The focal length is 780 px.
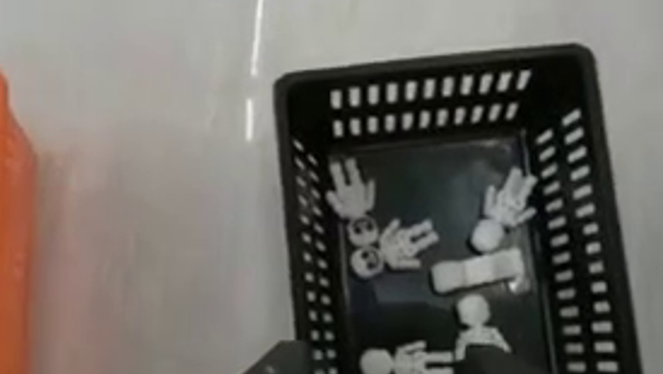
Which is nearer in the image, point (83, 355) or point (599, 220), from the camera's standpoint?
point (599, 220)

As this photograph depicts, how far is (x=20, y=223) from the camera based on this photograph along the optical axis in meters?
0.303

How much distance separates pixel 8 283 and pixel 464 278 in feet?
0.562

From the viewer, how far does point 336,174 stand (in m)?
0.310

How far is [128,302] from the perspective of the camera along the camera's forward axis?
1.036 ft

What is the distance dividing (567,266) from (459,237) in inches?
1.71

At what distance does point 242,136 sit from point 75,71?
7.8 centimetres

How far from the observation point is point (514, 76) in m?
0.287

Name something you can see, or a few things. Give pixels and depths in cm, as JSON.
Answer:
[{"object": "black tray", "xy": [591, 259], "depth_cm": 27.3}]

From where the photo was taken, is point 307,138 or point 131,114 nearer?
point 307,138

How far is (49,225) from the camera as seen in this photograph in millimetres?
323

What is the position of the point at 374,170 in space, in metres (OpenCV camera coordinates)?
(0.017, -0.006, 0.316)

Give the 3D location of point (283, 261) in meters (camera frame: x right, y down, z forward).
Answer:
(-0.020, 0.031, 0.317)

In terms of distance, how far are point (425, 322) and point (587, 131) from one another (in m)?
0.094

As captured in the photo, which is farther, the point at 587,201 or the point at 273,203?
the point at 273,203

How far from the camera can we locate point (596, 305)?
0.270m

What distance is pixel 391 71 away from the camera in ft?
0.903

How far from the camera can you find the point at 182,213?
12.69 inches
